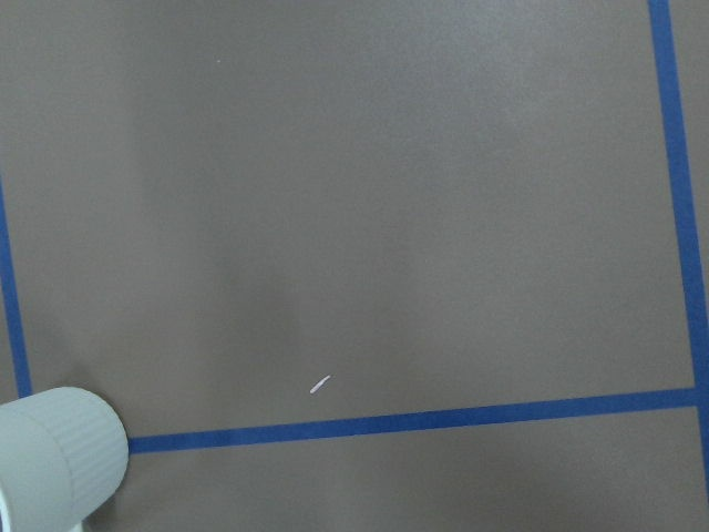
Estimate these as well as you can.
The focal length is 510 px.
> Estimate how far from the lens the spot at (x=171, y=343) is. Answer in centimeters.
30.7 centimeters.
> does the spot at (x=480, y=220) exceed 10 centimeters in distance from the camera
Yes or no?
Yes.
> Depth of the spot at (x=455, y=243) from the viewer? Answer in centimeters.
28.3 centimeters.
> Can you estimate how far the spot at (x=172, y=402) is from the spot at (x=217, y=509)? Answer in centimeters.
6.9 centimeters.
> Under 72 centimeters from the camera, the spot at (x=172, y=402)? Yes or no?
Yes.
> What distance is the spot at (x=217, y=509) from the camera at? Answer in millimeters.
305 millimeters.
